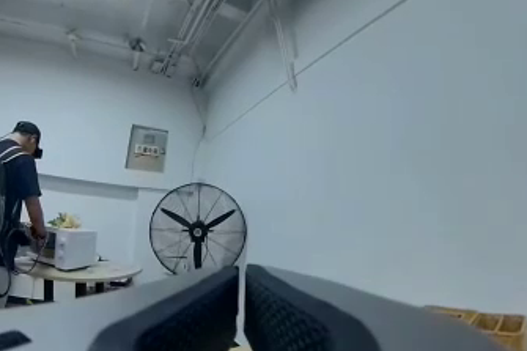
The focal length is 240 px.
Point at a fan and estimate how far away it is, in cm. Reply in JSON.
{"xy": [195, 225], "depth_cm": 179.2}
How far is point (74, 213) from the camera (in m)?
2.23
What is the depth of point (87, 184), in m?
2.35
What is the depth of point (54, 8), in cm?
200.7
